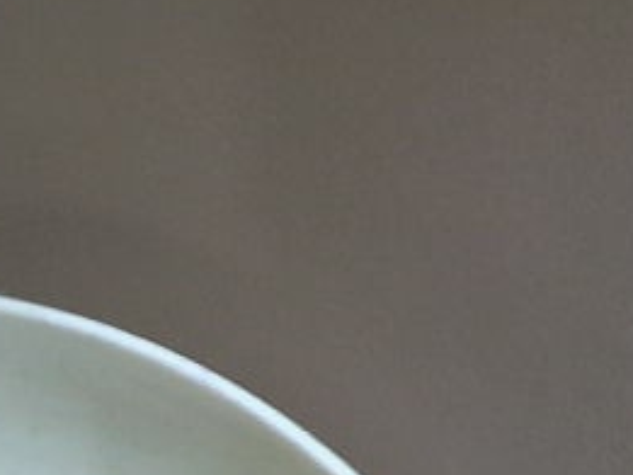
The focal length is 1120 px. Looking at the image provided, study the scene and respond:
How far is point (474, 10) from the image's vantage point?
165 millimetres

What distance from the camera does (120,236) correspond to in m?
0.180

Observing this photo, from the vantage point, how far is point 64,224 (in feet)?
0.599

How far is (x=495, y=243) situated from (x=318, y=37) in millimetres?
41

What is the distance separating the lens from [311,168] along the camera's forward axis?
17.2 centimetres

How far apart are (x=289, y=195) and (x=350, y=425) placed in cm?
3.6

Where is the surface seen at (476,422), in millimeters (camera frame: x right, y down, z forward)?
(24, 27, 165)

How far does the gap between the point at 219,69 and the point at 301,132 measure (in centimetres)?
1.6

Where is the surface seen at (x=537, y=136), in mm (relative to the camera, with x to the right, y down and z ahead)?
(32, -15, 162)

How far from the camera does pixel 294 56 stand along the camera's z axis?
0.172 metres

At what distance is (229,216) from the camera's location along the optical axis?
0.175 meters

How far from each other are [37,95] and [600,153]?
0.291ft

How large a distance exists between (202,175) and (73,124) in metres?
0.023

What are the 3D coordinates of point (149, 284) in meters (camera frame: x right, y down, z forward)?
(-0.025, 0.007, 0.179)

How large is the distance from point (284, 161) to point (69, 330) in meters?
0.039

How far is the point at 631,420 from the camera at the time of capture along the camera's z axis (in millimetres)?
159

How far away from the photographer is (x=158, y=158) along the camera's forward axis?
17.8 cm

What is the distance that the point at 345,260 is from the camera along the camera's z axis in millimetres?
170
